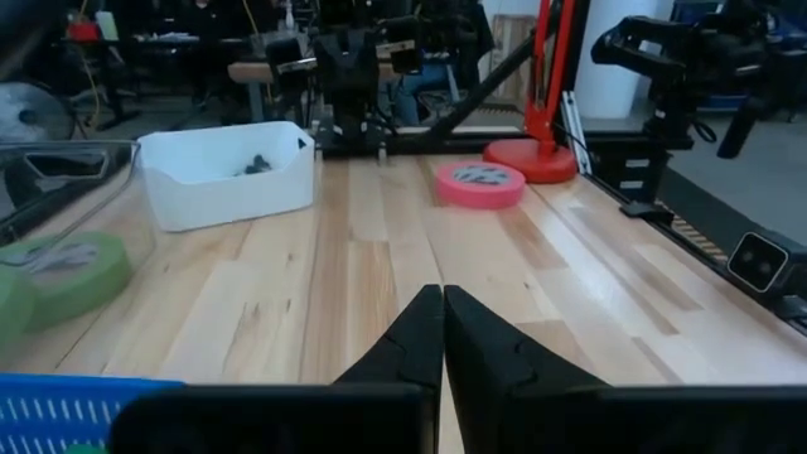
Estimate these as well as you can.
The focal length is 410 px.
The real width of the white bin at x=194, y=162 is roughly 177 mm.
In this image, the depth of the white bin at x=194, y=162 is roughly 545 mm.
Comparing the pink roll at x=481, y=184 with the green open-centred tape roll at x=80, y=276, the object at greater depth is the pink roll.
